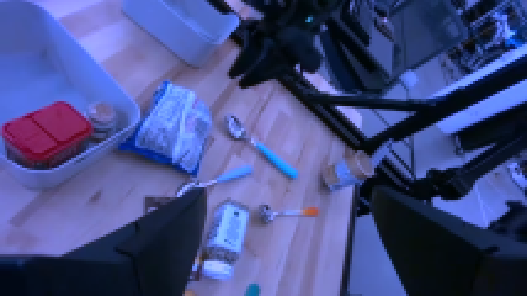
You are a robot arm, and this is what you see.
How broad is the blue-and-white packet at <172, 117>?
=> 9.6 centimetres
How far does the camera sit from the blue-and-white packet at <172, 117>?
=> 39.9 centimetres
